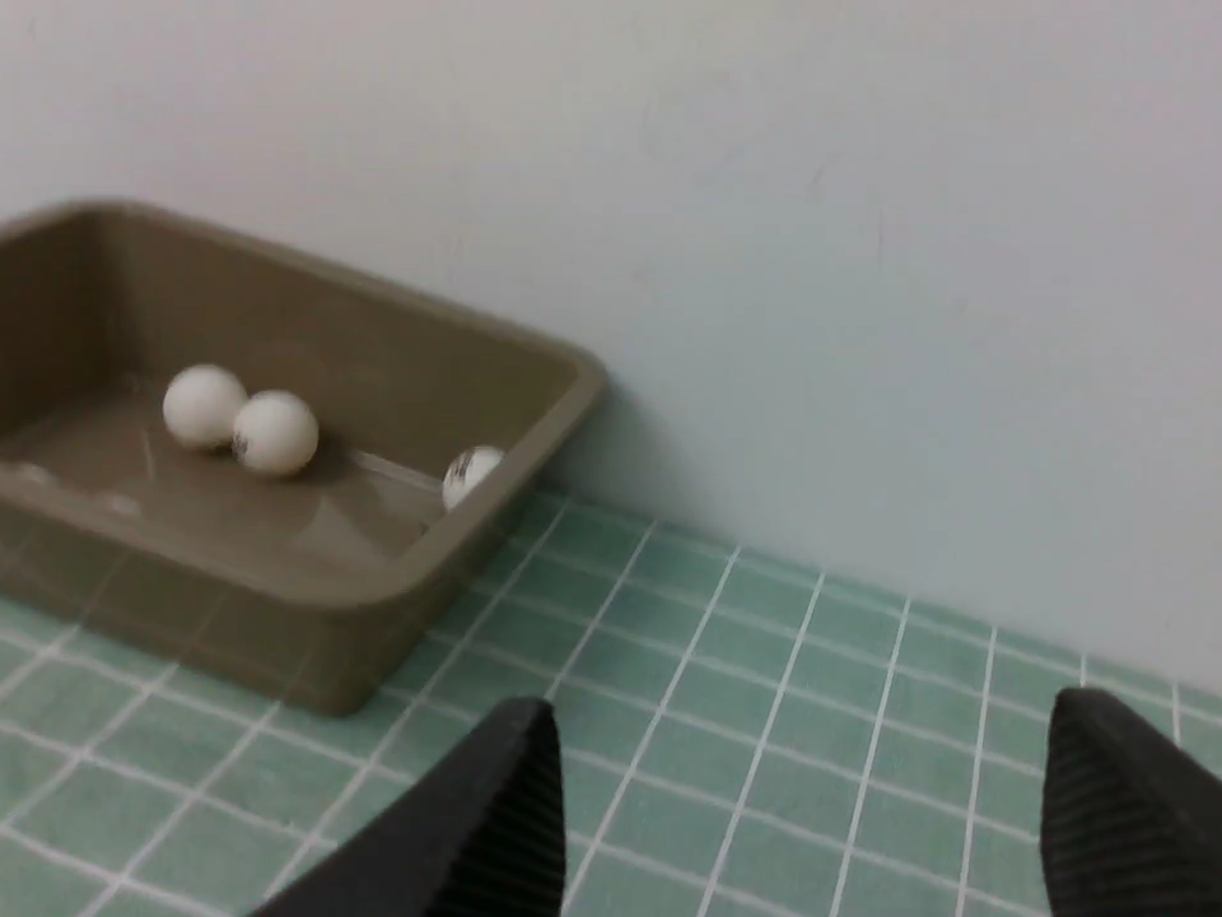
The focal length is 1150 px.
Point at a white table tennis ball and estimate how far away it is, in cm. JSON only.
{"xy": [204, 399], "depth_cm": 58.3}
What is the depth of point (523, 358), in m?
0.585
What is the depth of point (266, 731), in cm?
46.5
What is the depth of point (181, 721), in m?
0.461
